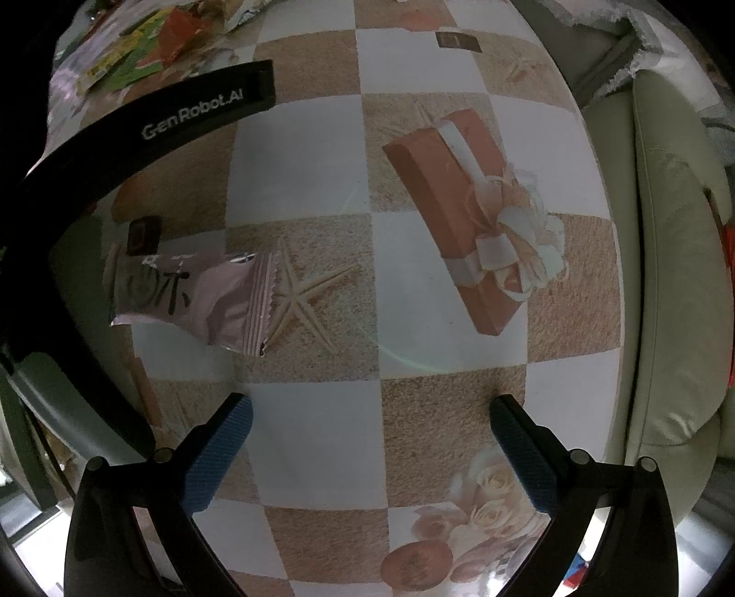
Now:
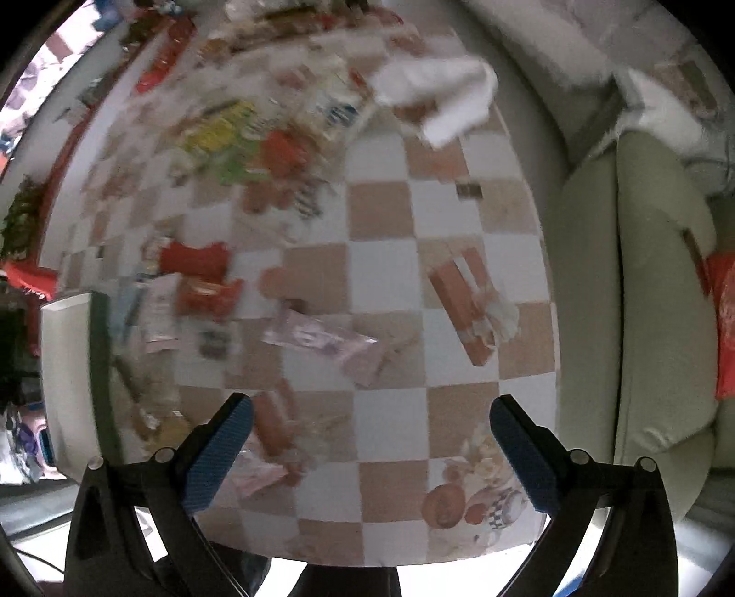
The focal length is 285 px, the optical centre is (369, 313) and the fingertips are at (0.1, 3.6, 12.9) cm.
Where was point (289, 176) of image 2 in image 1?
[183, 57]
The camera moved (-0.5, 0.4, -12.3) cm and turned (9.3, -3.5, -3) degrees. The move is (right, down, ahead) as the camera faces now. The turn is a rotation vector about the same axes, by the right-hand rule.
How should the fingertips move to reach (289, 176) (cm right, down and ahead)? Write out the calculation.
Match in image 1: (183, 57)
Lens distortion: too large to triangulate
Estimated depth ≈ 29.1 cm
Right of the camera ≈ -9.3 cm
Down from the camera ≈ -15.8 cm
Offset = (right, down, depth) - fingertips = (-9.3, -15.8, 29.1) - (0.1, 3.6, 12.9) = (-9.4, -19.4, 16.2) cm
Between the fingers? no
